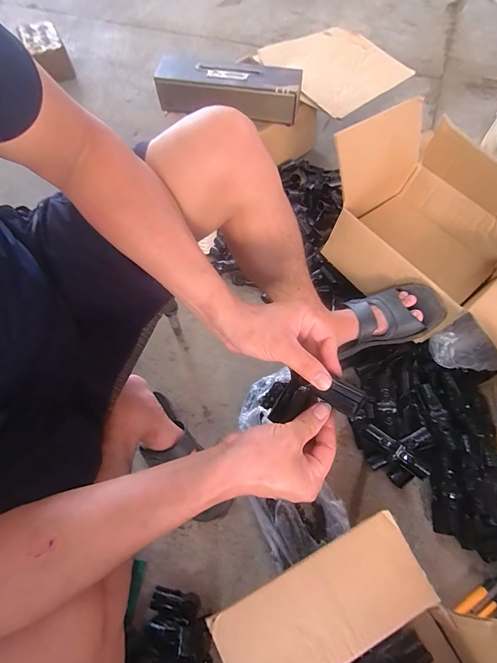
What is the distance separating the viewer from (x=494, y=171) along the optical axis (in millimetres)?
637

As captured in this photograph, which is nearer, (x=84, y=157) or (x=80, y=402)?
(x=84, y=157)

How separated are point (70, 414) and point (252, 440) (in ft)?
0.922

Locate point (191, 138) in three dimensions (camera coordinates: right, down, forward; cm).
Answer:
(-6.3, -21.3, 35.8)

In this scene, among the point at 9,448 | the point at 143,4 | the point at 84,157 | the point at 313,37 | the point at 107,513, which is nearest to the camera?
the point at 107,513

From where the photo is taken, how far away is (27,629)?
287mm

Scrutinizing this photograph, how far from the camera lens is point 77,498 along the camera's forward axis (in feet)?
0.963

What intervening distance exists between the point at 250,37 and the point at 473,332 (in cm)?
143.6

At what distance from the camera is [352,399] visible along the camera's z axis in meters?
0.339

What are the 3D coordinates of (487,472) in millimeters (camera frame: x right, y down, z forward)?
(458, 270, 622)

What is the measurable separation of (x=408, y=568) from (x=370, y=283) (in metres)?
0.508

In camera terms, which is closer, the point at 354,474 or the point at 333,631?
the point at 333,631

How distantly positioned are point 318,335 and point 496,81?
141.7 centimetres

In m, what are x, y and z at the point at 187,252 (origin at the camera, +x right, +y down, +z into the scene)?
(-0.067, -0.088, 0.357)

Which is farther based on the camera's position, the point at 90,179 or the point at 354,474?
the point at 354,474

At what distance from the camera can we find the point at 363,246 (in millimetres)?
671

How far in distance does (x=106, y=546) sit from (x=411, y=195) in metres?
0.932

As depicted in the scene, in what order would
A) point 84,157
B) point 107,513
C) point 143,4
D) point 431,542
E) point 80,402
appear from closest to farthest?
point 107,513, point 84,157, point 80,402, point 431,542, point 143,4

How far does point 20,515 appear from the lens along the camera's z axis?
0.924 feet

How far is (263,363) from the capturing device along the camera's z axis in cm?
72.9

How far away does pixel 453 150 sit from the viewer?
667mm

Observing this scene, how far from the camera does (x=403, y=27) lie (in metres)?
1.313

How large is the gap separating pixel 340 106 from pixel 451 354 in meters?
0.717
